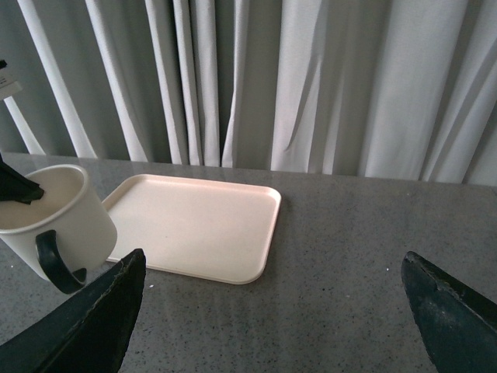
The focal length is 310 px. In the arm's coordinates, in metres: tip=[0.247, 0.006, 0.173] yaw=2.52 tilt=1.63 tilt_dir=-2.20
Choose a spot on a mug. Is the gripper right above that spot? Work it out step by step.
Mug: at (63, 233)
Spot straight below the gripper: below the picture
Offset right in the picture ≈ -0.163 m
Offset up in the picture ≈ 0.130 m
Picture right, in the arm's axes = (cos(yaw), sin(yaw)) = (cos(2.52), sin(2.52)) = (-0.813, 0.582)
Picture up, in the arm's axes = (-sin(yaw), cos(yaw)) = (-0.582, -0.813)
Move = offset right × picture right + offset up × picture up = -0.163 × (-0.813, 0.582) + 0.130 × (-0.582, -0.813) = (0.057, -0.201) m
New position = tip + move = (0.247, 0.006) + (0.057, -0.201) = (0.304, -0.195) m
Distance to move = √(0.057² + (-0.201)²) = 0.209 m
Lined up (within 0.02 m)? 0.209 ≥ 0.02, so no
